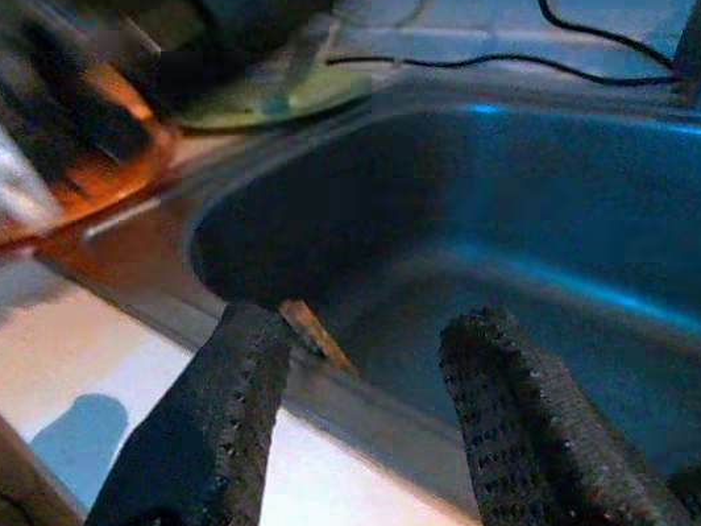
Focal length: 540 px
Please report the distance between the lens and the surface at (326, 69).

Roughly 0.53 m.

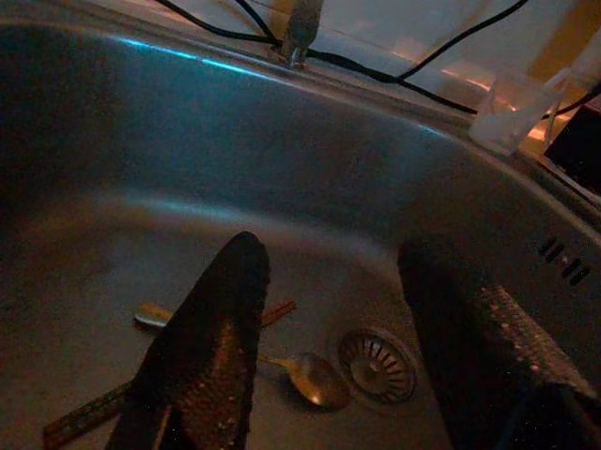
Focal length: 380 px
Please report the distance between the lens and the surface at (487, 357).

Roughly 0.06 m.

